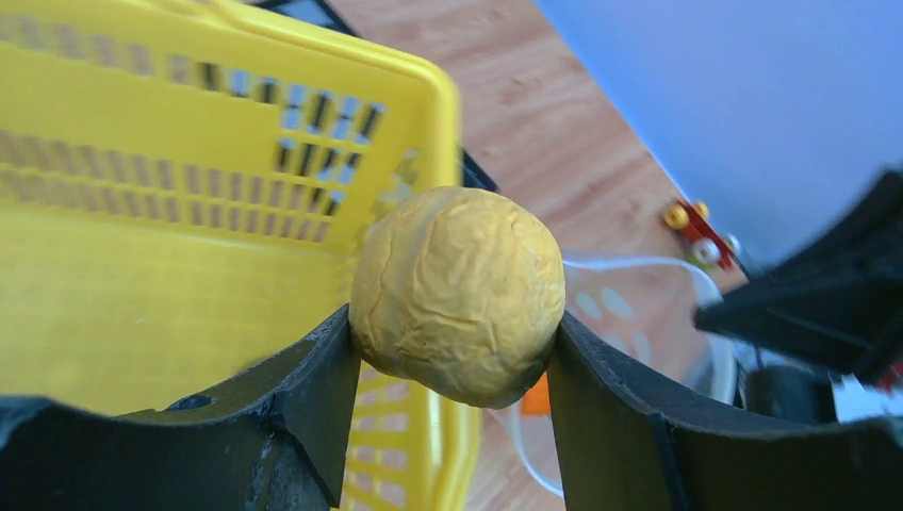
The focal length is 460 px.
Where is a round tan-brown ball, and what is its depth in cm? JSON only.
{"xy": [459, 276], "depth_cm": 10.7}
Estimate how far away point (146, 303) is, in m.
0.37
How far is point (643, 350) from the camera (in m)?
0.56
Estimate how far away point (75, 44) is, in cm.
23.2
